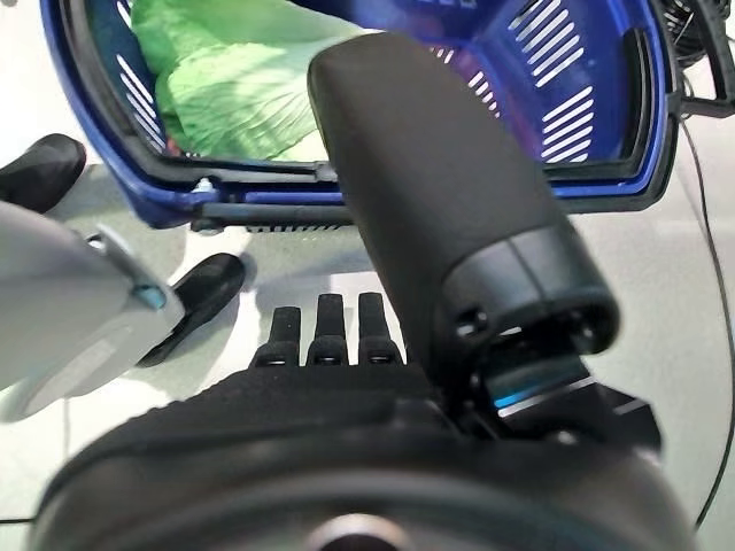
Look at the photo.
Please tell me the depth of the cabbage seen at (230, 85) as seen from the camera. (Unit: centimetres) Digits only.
30.1
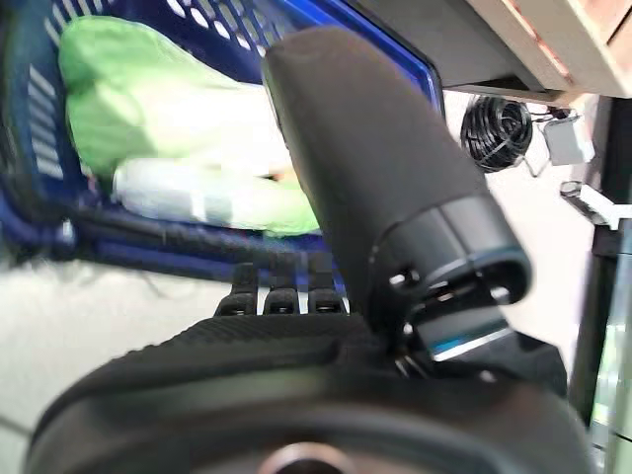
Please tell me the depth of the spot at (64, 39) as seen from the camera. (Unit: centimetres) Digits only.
27.2
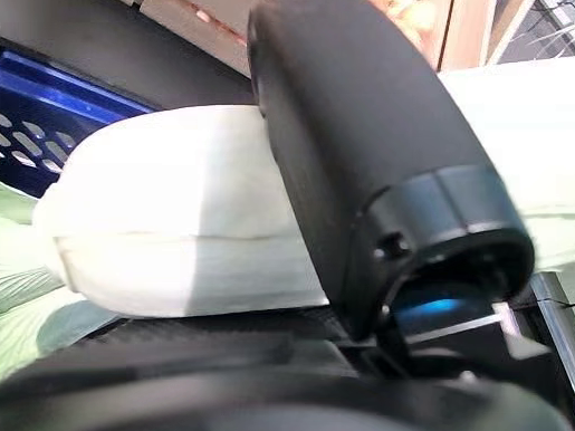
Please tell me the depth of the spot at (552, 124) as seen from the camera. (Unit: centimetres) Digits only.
10.4
